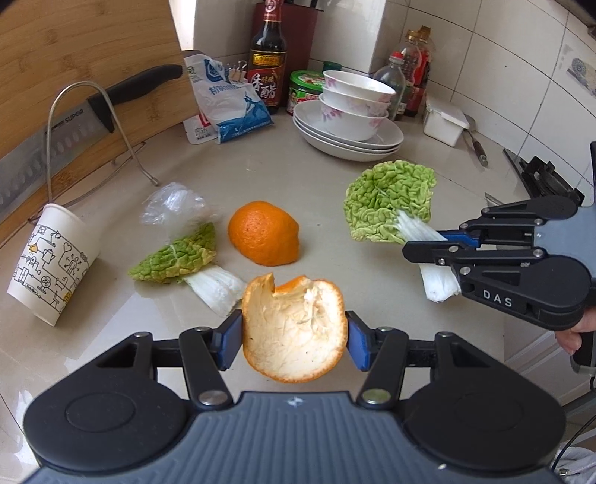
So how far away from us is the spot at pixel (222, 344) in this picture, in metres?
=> ~0.102 m
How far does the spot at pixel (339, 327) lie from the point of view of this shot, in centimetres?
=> ~13.4 cm
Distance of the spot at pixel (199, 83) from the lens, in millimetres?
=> ~339 mm
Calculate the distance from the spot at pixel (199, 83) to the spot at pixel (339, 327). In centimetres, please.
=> ~38.6 cm
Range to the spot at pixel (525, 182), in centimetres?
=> ~53.8 cm
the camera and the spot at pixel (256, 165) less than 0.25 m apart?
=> no
